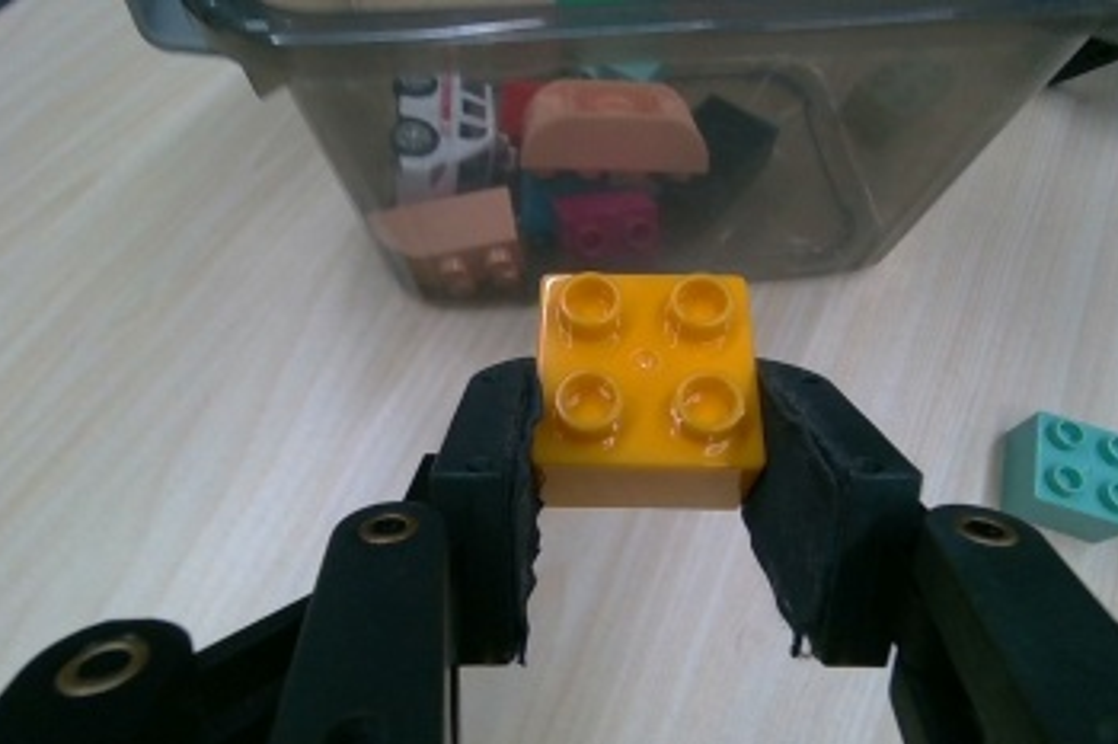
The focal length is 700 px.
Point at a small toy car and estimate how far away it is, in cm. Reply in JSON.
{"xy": [442, 113], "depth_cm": 16.4}
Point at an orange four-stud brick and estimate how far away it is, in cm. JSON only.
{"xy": [643, 387], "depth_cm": 10.0}
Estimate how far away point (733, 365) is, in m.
0.102
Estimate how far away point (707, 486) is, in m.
0.099
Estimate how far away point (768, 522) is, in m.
0.093
